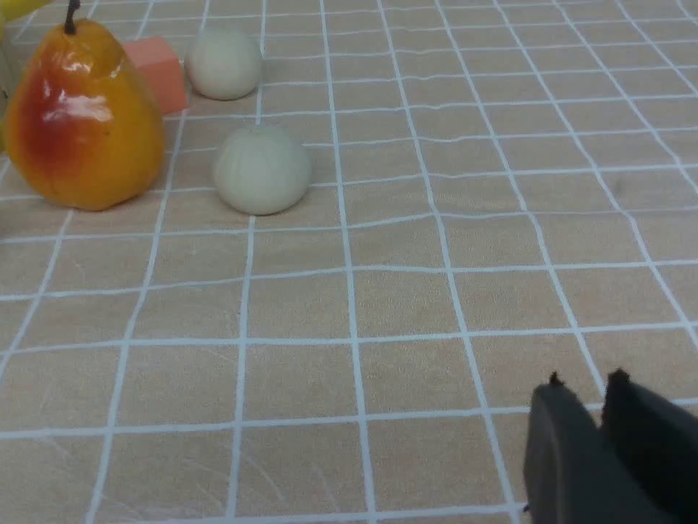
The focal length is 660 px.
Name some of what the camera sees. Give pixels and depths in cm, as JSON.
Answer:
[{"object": "round cream-white matte bun", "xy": [261, 170], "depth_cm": 33.4}, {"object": "glossy orange-red pear", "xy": [82, 119], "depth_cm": 31.2}]

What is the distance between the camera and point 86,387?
26.3 cm

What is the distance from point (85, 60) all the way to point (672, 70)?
39.1 cm

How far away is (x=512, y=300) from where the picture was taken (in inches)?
11.97

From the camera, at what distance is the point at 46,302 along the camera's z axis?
0.300 m

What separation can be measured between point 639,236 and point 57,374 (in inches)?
11.10

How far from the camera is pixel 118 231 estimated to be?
0.340 meters

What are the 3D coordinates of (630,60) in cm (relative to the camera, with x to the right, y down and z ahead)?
(20.1, -14.5, 48.9)

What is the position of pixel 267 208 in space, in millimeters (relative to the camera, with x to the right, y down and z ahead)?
(-43, -28, 345)

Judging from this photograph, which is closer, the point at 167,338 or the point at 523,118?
the point at 167,338

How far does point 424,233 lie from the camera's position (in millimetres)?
340

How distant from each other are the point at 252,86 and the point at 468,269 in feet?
0.715

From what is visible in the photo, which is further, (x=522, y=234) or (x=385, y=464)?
(x=522, y=234)

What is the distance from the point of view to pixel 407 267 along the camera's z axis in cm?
32.0

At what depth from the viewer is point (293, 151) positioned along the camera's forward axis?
13.55 inches

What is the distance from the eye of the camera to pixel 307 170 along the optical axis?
0.350m

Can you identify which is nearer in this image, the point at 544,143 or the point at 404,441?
the point at 404,441

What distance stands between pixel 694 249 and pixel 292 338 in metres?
0.202
